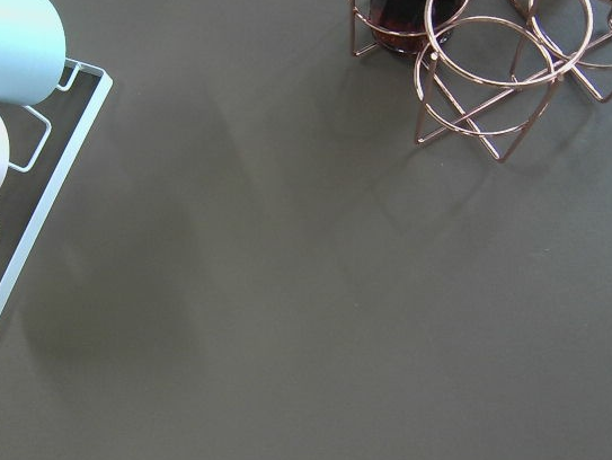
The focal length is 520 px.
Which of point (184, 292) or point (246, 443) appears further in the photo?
point (184, 292)

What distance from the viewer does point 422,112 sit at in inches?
13.54

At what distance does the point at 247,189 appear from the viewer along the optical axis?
1.300ft

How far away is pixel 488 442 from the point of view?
334mm

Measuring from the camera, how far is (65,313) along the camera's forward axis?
0.383 m

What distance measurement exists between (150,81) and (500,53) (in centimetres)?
28.0

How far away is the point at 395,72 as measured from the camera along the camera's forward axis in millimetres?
411

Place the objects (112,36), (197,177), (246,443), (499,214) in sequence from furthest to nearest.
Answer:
1. (112,36)
2. (197,177)
3. (499,214)
4. (246,443)

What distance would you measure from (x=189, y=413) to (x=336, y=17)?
32.5 centimetres

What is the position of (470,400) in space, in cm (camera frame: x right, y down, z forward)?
(10.7, 11.1, 34.1)

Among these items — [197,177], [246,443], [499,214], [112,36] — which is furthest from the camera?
[112,36]

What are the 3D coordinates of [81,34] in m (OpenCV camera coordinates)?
(-0.193, -0.169, 0.450)

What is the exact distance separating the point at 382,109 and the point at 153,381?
0.261m

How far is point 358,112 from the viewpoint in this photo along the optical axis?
405 millimetres

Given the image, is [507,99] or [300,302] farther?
[507,99]

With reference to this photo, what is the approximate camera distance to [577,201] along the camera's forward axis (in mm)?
371

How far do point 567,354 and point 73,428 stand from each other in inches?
13.25

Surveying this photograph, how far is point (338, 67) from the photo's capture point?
0.418 meters

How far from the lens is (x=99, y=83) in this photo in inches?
16.89

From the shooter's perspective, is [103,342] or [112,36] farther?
[112,36]

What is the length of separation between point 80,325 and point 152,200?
4.16 inches

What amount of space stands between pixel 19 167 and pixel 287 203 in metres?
0.214

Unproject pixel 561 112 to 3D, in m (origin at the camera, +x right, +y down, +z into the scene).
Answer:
(0.189, -0.087, 0.390)
